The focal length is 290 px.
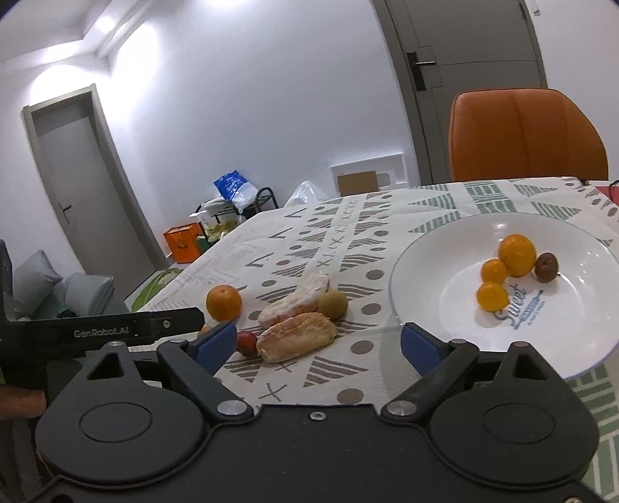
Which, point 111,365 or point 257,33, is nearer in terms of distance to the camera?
point 111,365

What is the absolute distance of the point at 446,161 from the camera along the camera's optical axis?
1.489m

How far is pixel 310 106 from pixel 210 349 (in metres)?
1.771

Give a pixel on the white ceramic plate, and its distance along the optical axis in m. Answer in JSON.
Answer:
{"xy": [433, 248], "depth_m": 0.260}

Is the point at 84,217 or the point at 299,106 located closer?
the point at 299,106

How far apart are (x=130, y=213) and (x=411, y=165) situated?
2433 millimetres

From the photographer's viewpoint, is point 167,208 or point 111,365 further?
point 167,208

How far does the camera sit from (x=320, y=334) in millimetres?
239

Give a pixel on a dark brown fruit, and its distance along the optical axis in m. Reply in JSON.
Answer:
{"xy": [546, 267], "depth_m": 0.192}

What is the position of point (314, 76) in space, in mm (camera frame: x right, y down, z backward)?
(-19, -1068, -1486)

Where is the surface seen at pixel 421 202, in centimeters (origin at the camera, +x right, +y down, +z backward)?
(15.8, -8.0, -41.6)

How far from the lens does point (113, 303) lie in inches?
50.41

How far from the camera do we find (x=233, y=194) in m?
1.885

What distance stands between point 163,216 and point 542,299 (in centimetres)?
294.1

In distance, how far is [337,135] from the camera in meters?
1.648

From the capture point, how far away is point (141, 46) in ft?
5.312

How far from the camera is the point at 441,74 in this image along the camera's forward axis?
123.4 centimetres

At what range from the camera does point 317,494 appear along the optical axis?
0.113ft

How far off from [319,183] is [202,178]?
0.995 m
